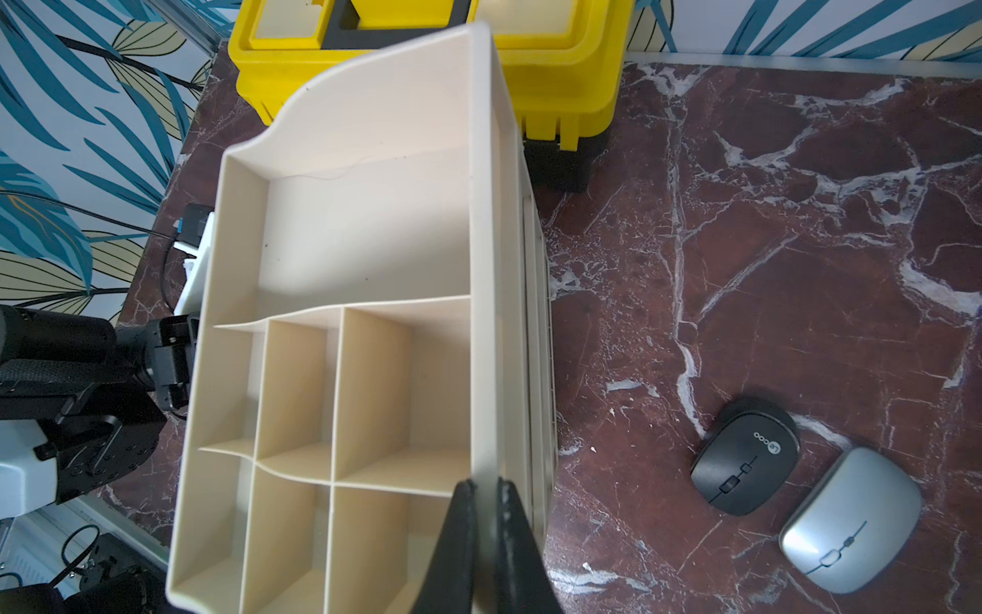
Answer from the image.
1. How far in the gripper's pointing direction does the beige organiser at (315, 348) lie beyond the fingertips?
about 8 centimeters
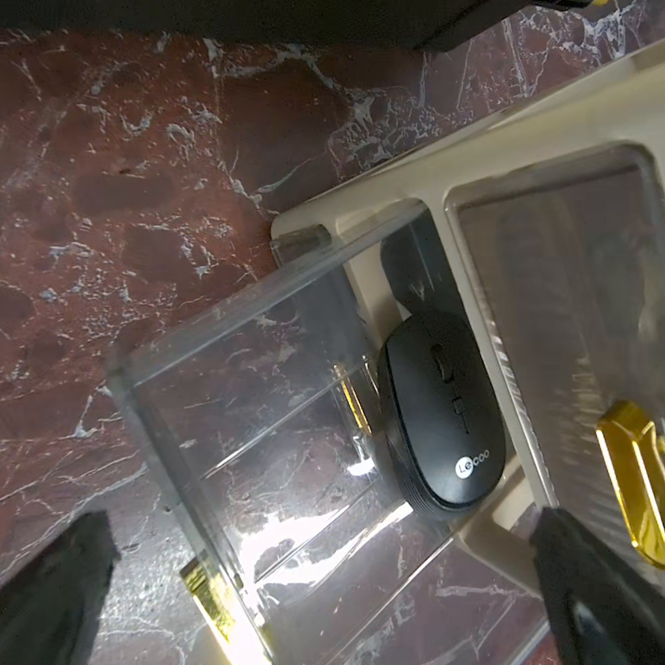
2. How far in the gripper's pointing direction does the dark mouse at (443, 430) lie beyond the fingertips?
about 10 centimeters
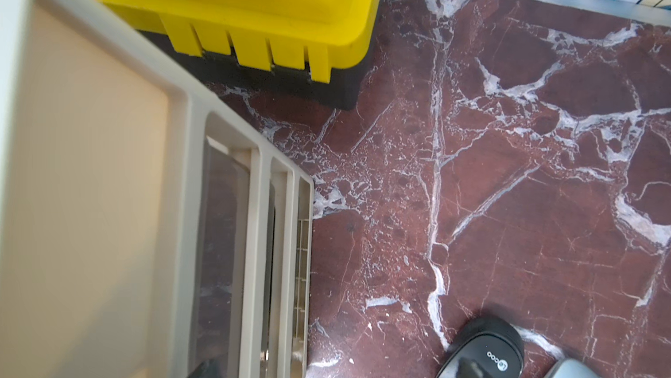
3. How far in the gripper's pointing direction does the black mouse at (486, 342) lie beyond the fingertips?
about 14 centimeters
